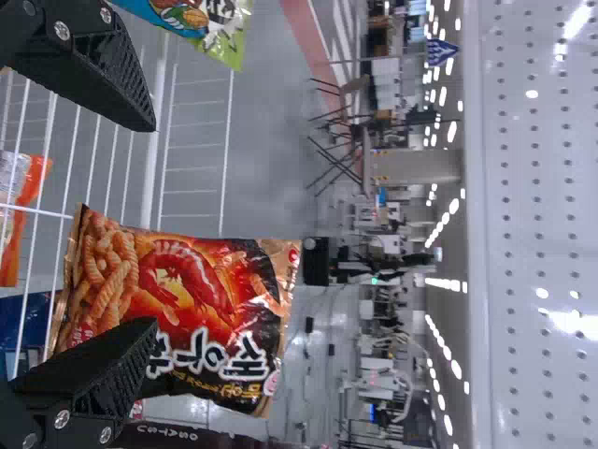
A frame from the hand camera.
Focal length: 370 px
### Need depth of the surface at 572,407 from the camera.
29.0cm

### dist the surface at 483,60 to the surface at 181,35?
29.4cm

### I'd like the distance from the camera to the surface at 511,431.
29.6cm

